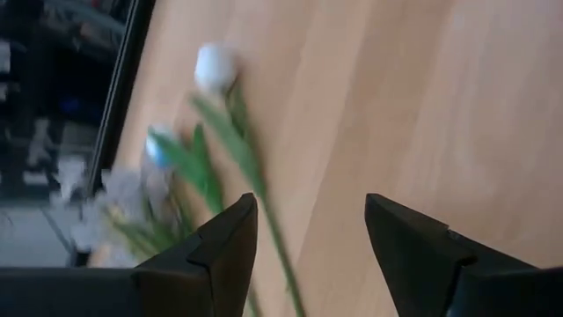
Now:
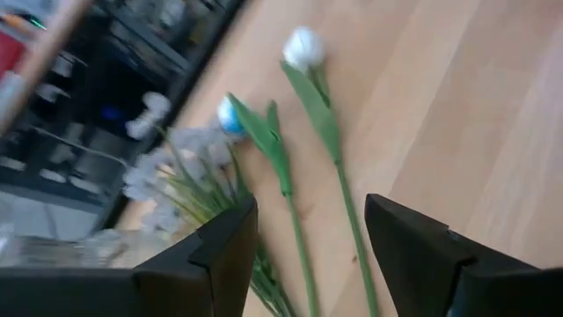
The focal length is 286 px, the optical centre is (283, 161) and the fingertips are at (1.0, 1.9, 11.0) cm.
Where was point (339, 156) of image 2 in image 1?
[261, 185]
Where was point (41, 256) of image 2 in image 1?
out of view
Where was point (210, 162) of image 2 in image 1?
[150, 200]
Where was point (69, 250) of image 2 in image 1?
out of view
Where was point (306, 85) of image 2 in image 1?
[219, 117]
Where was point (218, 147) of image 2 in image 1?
[155, 183]
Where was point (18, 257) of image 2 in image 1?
out of view
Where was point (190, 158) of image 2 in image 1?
[129, 200]
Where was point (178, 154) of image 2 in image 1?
[118, 198]
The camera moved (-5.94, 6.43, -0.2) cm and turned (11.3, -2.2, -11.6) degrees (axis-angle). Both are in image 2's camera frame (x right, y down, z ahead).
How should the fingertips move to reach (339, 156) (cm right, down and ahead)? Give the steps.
In image 1: (261, 185)
Lens distortion: small
Corrected for the turn = (261, 185) rotated by (-11.3, 2.2, 11.6) degrees = (261, 239)
Shift in y = 239 - 156 = 83 px
Pixels from centre = 239 - 161 = 78 px
Depth = (focal length · move down - pixels from centre · move ahead) / shift = (286 · 6.43 - 78 · (-0.2)) / 83 = (1838.98 - (-15.6)) / 83 = 1854.58 / 83 = 22.3 cm
Right of the camera = (x - centre x) · depth / focal length = (339 - 283) · 22.3 / 286 = 4.4 cm
Down from the camera = (y - centre y) · depth / focal length = (156 - 161) · 22.3 / 286 = -0.4 cm
From the fingertips = (right, down, depth) - fingertips = (4.4, -0.4, 22.3) - (1.0, 1.9, 11.0) = (3.4, -2.3, 11.3) cm
Is that point where the fingertips would close? no
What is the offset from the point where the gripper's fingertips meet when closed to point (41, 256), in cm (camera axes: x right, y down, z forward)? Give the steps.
In image 1: out of view, so can't triangulate
Depth by eye ≈ 19.7 cm
Right of the camera ≈ -16.9 cm
Down from the camera ≈ 6.7 cm
From the fingertips = (right, down, depth) - fingertips = (-16.9, 6.7, 19.7) - (1.0, 1.9, 11.0) = (-17.9, 4.8, 8.7) cm
Is that point where the fingertips would close? no
